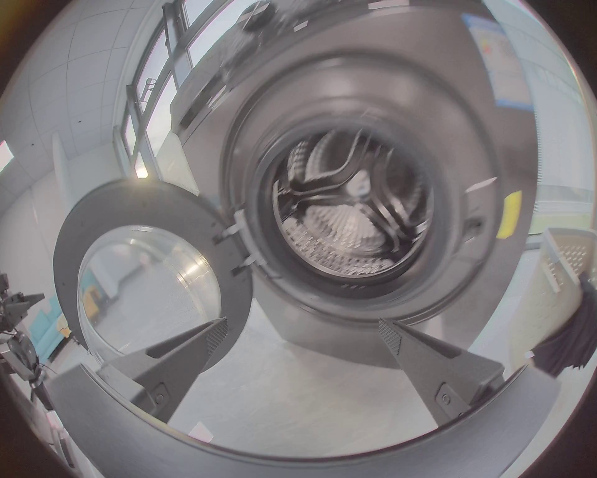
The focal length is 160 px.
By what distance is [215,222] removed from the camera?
278mm

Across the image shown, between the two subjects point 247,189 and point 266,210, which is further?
point 266,210

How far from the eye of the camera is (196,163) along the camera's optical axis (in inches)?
11.24

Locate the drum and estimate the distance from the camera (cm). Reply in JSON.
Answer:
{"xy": [349, 206], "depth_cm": 49.6}

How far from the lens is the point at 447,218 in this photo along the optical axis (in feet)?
0.49

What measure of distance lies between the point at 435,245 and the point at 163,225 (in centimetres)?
40.9

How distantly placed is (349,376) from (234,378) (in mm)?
419

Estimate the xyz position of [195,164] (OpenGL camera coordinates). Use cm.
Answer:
(-21.9, 15.8, -28.9)

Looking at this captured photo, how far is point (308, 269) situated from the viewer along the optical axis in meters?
0.37

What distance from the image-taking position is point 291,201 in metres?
0.58

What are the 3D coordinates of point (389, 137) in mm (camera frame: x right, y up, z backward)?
(95, 107, -139)

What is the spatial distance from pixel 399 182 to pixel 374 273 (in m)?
0.26

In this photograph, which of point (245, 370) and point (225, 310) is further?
point (245, 370)

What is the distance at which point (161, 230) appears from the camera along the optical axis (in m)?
0.22

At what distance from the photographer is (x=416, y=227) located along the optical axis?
410mm

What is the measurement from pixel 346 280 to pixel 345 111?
30.8 centimetres

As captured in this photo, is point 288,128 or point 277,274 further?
point 277,274

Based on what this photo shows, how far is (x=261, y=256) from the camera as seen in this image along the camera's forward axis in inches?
13.66
